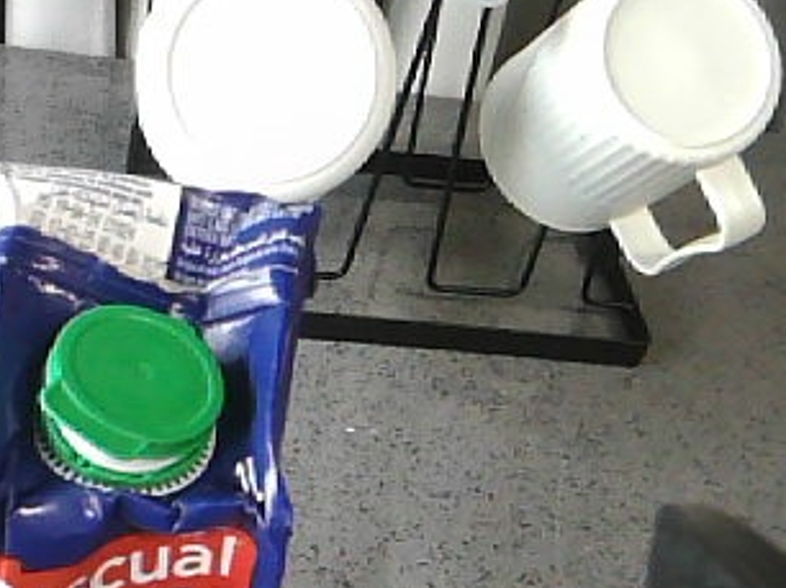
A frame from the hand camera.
If this photo were flipped left to right, which half would the cup appear in, right or left? left
After rotating the image 180 degrees, would the cup be shown higher than the round green cap @ (134, 378)? no
If a pointer landed on the cup when it was meant for the round green cap @ (134, 378), which direction would correct it, right or left? left
If the image is revealed gradually from the bottom up, which of the cup or the round green cap @ (134, 378) appears last? the cup
Under the rule 'ignore the round green cap @ (134, 378) unless it is the farther of it and the cup from the lens', is the round green cap @ (134, 378) ignored? yes
Pulled directly away from the camera, would the cup lead the way ahead of the round green cap @ (134, 378)? yes
